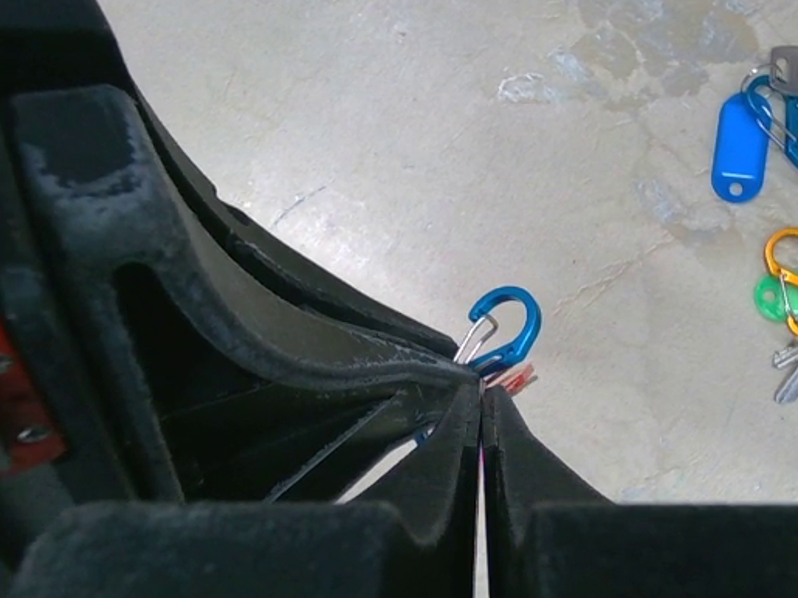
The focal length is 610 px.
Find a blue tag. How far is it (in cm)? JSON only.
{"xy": [742, 143], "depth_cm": 26.5}
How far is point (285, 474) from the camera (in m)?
0.119
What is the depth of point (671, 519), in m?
0.034
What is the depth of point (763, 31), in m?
0.266
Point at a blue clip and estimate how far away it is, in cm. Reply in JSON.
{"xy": [783, 135], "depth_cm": 26.4}
